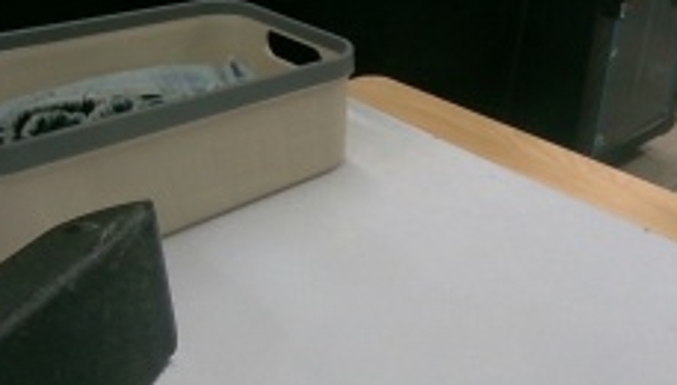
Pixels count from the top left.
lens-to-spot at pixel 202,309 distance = 37 cm
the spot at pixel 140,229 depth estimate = 9 cm
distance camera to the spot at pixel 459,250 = 40 cm
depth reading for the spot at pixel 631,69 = 166 cm
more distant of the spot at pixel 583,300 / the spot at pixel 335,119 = The spot at pixel 335,119
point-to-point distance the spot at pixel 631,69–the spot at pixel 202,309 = 160 cm
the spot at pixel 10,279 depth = 7 cm
